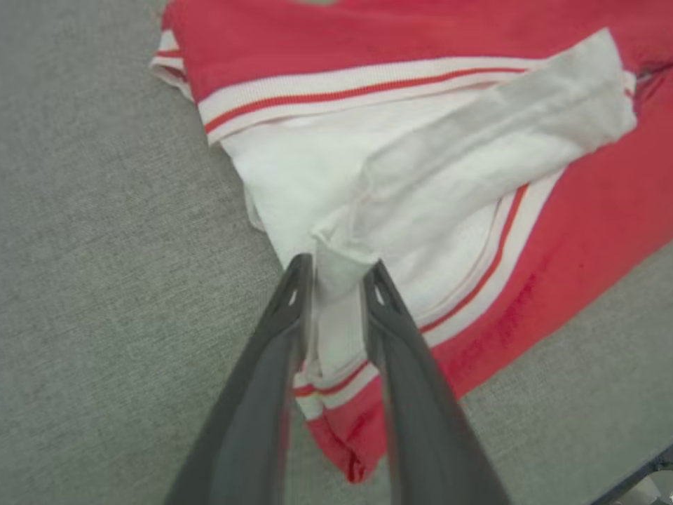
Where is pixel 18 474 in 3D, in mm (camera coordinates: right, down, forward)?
(-118, 83, 117)

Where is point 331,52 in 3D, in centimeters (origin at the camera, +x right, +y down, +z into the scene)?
(-0.2, -8.2, 13.6)

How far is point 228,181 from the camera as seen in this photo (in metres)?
0.138

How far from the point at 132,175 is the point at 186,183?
23mm

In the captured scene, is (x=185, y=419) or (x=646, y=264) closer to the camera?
(x=185, y=419)

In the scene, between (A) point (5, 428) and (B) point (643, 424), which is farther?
(B) point (643, 424)

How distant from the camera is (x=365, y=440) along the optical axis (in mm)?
125

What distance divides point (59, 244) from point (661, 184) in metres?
0.253

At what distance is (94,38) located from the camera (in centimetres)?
14.7

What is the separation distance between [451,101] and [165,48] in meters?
0.122

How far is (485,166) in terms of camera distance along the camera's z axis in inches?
5.04

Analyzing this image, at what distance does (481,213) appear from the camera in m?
0.134

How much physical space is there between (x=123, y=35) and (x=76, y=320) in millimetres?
130

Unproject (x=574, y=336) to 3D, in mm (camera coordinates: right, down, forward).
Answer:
(97, 34, 142)

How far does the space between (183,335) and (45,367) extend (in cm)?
5.4

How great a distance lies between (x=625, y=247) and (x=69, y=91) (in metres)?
0.250

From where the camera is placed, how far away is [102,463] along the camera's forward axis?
0.395ft

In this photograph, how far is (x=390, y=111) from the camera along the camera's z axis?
13.4 centimetres

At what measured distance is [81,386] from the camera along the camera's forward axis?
0.123 metres

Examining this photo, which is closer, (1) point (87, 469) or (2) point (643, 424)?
(1) point (87, 469)

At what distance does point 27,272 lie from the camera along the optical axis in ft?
0.418
